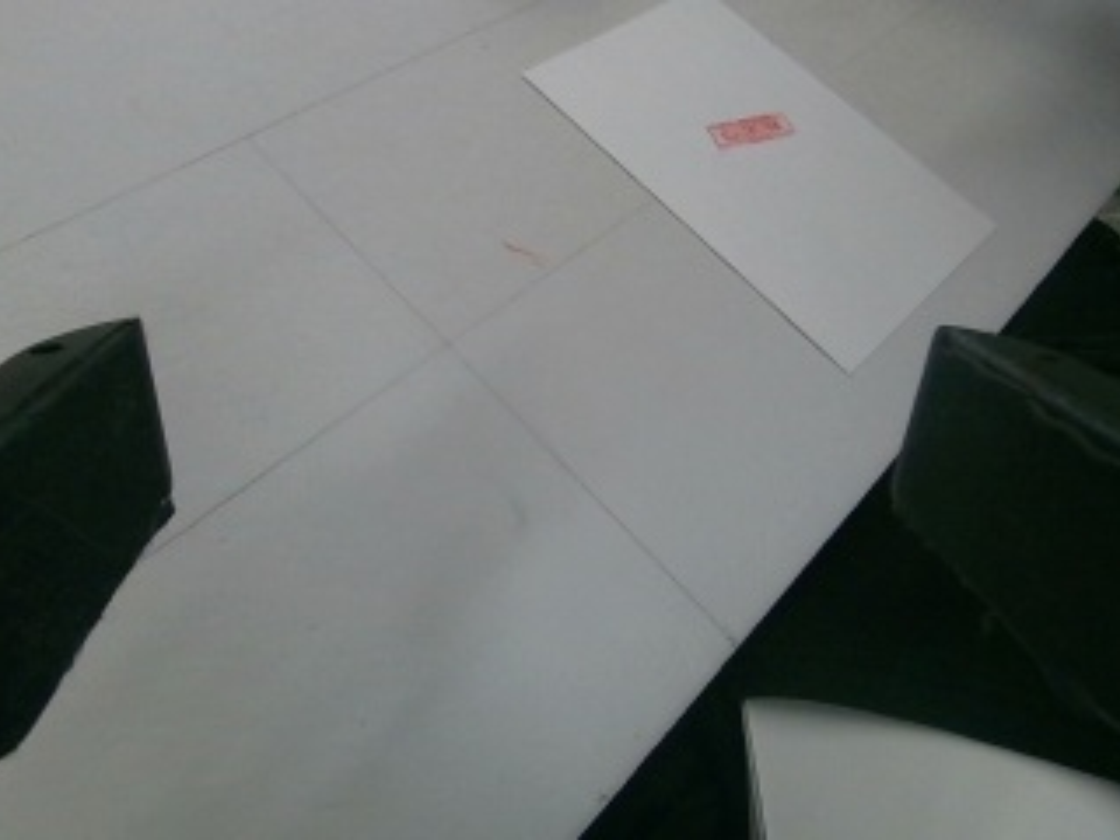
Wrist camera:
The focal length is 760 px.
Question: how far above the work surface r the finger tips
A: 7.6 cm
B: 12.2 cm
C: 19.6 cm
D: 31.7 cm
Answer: A: 7.6 cm

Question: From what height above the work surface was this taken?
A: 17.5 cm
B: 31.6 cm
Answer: A: 17.5 cm

